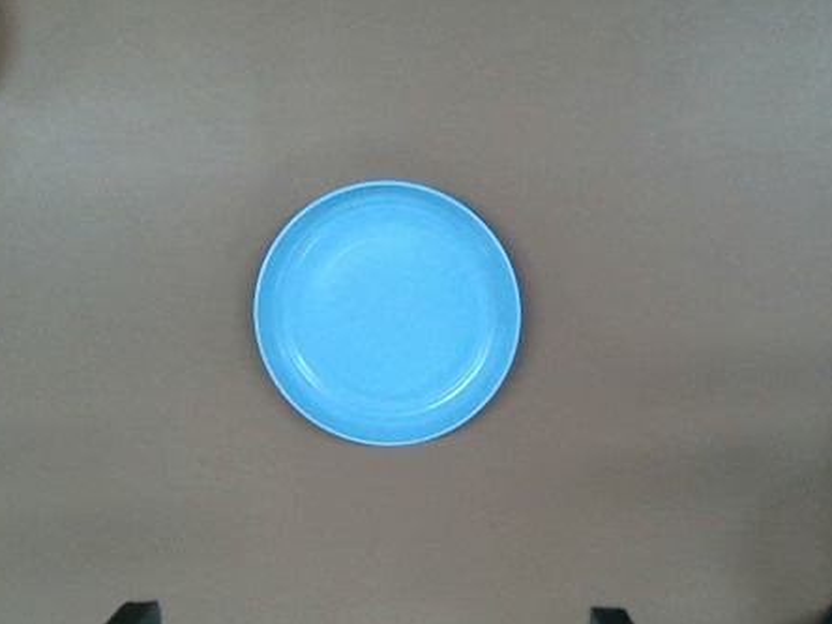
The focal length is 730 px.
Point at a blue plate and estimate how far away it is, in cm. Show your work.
Position in the image: (388, 312)
Endpoints: (253, 312), (521, 312)
Span in the image = 521 - 253 = 268 px
Physical span ≈ 20.2 cm
Depth = focal length * physical span / span in the image = 730 * 20.2 / 268 = 55.0 cm
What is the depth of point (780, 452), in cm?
58.4
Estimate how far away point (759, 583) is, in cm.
60.6
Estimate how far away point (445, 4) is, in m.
0.524
